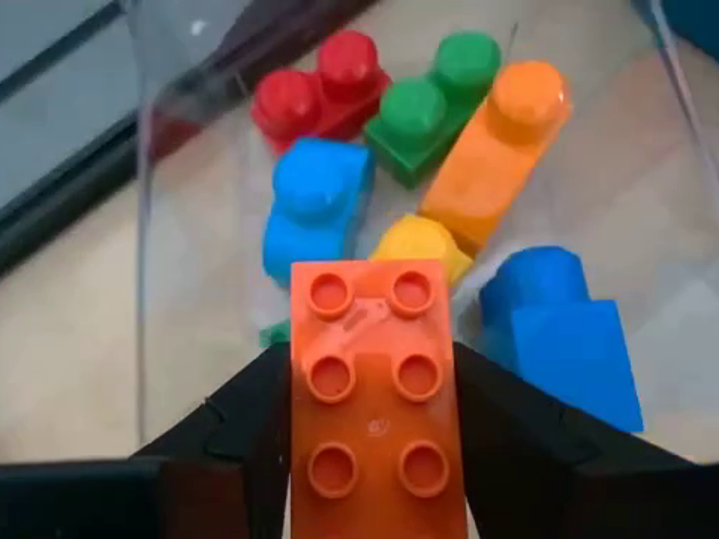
### Is the spot at column 143, row 219 farther from the camera than the spot at column 411, row 364, or is it the other way around?
(A) the spot at column 411, row 364
(B) the spot at column 143, row 219
(B)

### Along the viewing direction, how far away is the spot at column 137, row 286?
(A) 4 inches
(B) 9 inches
(C) 13 inches
(D) 6 inches
(B)

### Tell me the distance from the viewpoint to the spot at column 181, row 189.
(A) 4 inches
(B) 9 inches
(B)

